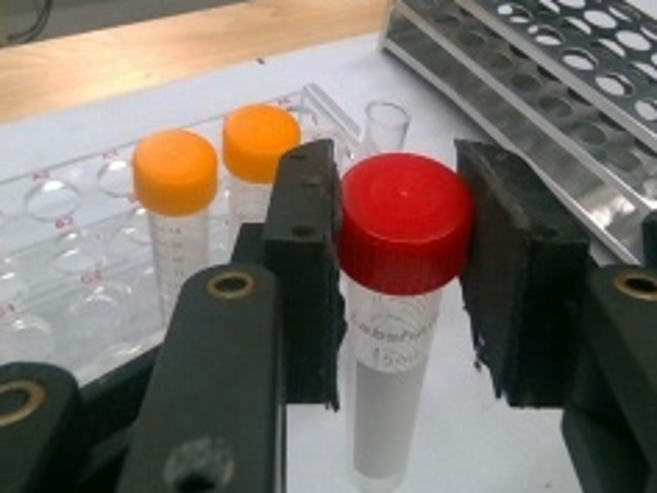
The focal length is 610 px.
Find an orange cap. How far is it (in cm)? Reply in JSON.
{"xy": [176, 162], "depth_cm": 14.6}
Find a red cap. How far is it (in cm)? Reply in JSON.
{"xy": [405, 196], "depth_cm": 10.2}
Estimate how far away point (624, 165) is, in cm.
29.3
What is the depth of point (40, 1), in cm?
165.3
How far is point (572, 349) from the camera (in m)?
0.079
